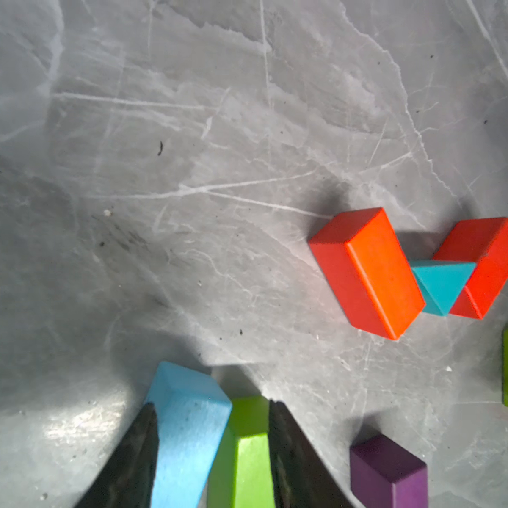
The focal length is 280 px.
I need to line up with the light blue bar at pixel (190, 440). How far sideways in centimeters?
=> 1.2 to the left
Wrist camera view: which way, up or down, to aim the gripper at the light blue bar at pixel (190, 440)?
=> down
